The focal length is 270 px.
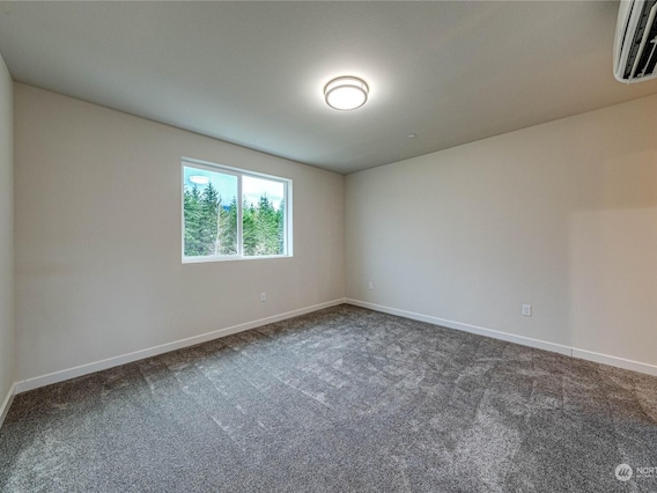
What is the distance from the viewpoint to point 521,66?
1.90 m

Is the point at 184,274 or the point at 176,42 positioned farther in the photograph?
the point at 184,274

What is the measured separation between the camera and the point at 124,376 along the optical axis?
92.2 inches

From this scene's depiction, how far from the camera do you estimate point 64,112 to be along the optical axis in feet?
7.56

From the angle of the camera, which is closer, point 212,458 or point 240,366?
point 212,458

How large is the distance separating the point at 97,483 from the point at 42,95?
2.82m

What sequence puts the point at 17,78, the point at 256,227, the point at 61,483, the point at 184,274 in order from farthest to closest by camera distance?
1. the point at 256,227
2. the point at 184,274
3. the point at 17,78
4. the point at 61,483

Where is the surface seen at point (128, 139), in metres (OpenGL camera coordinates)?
(-1.94, 1.04, -2.63)

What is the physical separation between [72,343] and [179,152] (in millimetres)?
2047

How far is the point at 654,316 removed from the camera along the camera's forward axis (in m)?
2.28

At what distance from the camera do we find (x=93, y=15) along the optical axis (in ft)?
4.91

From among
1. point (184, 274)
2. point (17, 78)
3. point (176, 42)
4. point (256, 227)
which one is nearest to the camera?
point (176, 42)

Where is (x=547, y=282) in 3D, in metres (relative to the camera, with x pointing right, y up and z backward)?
(2.32, -0.38, -2.82)

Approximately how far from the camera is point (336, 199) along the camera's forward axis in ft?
15.8

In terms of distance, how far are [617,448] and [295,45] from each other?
3.02m

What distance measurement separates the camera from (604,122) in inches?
98.2

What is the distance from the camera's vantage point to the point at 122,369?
2.46m

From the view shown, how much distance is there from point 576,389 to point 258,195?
12.7 ft

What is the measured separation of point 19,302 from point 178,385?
138 cm

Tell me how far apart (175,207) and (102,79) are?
1.22 metres

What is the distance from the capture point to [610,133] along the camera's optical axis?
8.09 ft

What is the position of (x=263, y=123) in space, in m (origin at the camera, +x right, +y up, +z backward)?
(-0.68, 1.28, -2.81)

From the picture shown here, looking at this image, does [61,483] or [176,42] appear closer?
[61,483]
